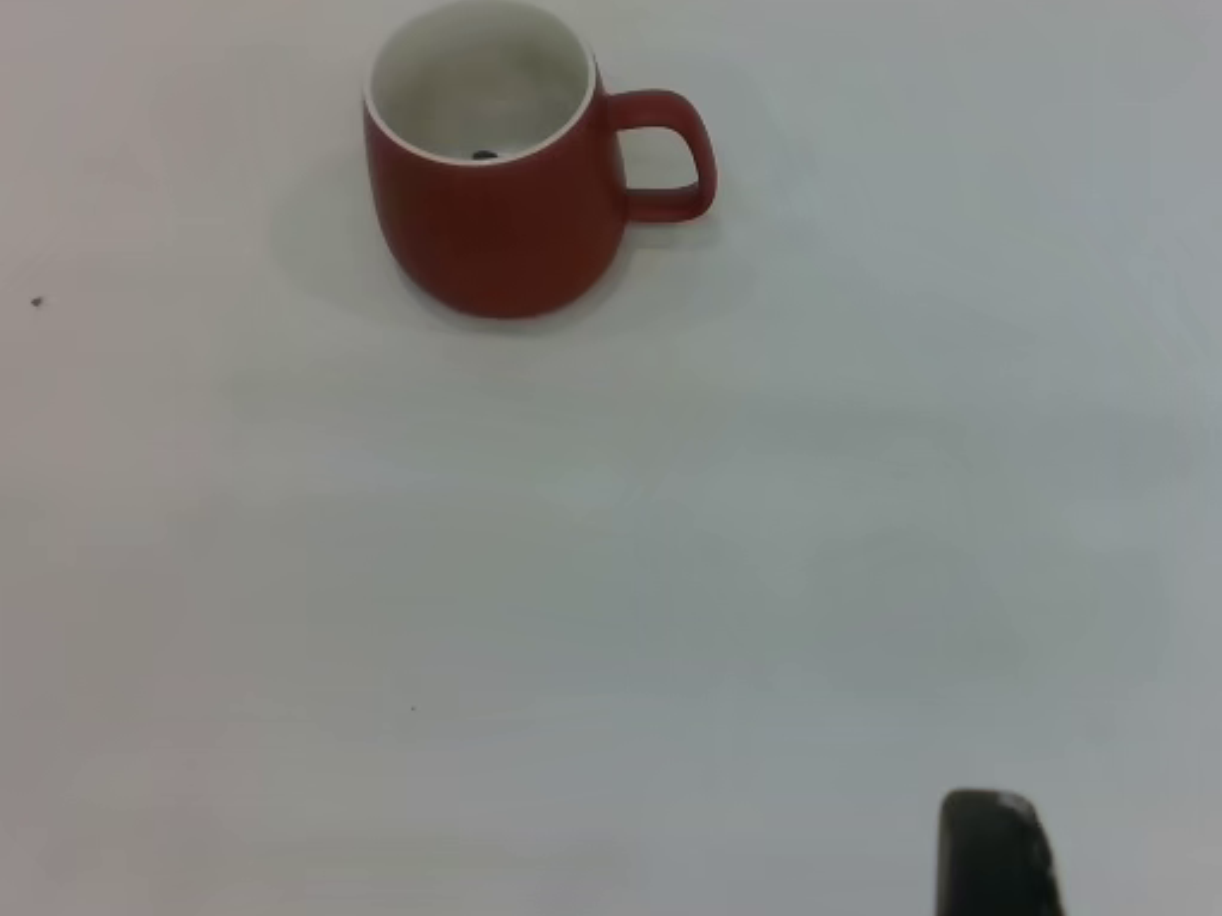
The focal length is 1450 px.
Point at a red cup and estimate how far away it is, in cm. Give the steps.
Position in the image: (503, 197)
Edge pixels: (431, 12), (603, 271)
Size in pixels = √((603 − 431)² + (271 − 12)²) = 311 px
True size ≈ 11.0 cm
Depth = focal length × true size ÷ size in pixels = 1450 × 11.0 ÷ 311 = 51.3 cm
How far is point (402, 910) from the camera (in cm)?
45.8
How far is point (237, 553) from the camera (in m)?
0.520
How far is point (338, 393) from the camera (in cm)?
55.4
